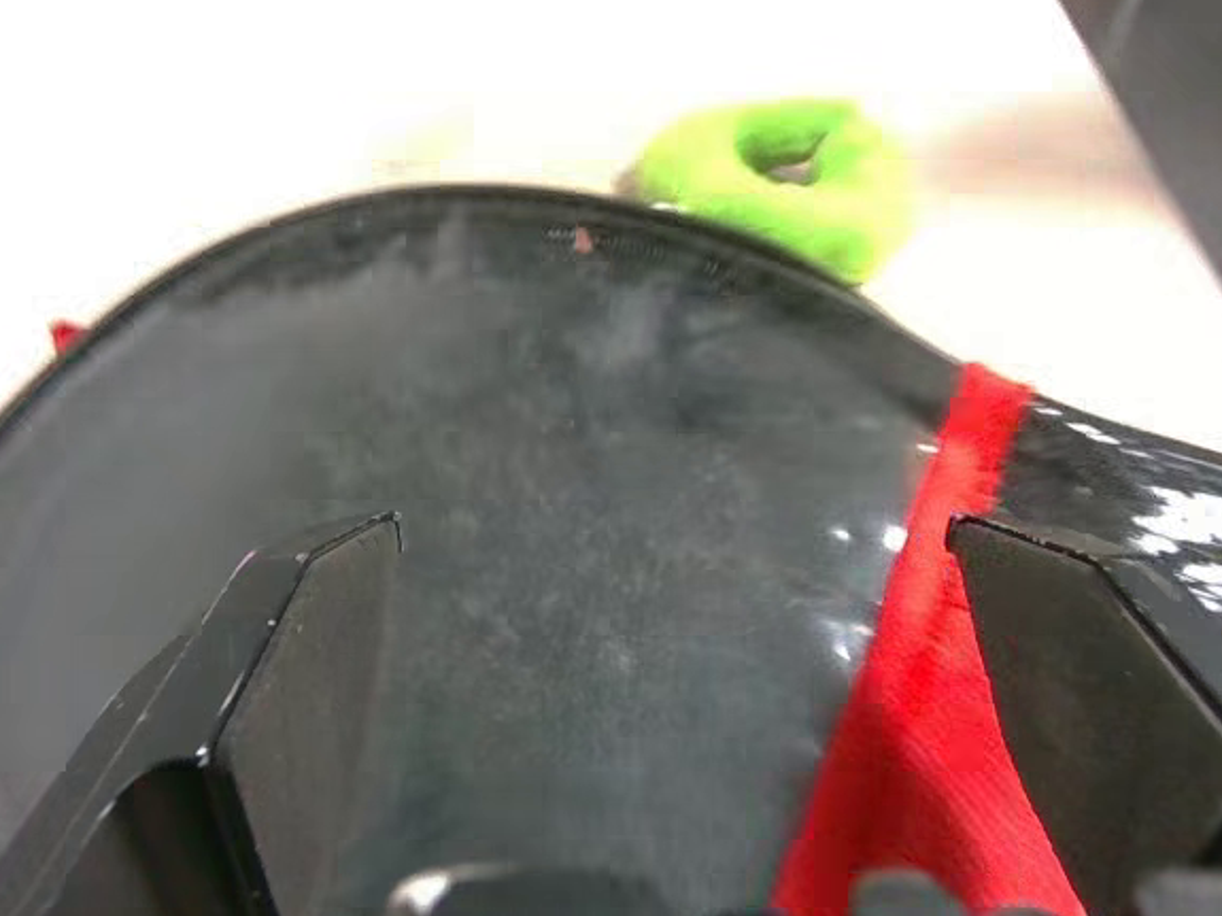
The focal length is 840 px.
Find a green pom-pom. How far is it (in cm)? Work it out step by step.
Location: (844, 219)
Edge pixels: (679, 123), (910, 216)
Span in the image = √((910 − 679)² + (216 − 123)²) = 249 px
Real span ≈ 6.4 cm
Depth = focal length × real span / span in the image = 840 × 6.4 / 249 = 21.6 cm
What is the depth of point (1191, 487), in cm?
14.6
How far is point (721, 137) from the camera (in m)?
0.214
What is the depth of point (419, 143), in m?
0.258
